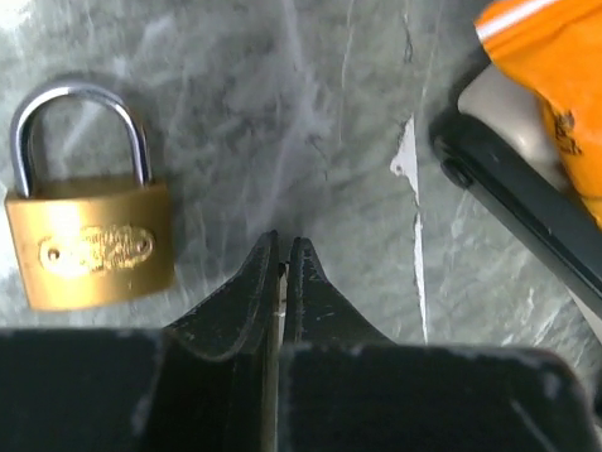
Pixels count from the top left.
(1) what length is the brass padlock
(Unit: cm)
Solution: 6
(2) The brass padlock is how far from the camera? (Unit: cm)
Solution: 12
